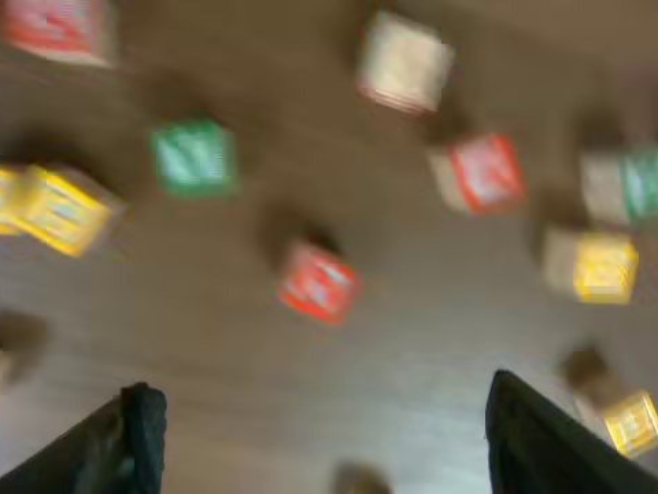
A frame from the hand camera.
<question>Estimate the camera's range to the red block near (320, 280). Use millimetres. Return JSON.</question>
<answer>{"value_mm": 229}</answer>
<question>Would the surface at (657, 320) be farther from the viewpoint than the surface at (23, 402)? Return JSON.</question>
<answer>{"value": true}</answer>
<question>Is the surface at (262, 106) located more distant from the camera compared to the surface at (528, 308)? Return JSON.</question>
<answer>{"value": false}</answer>
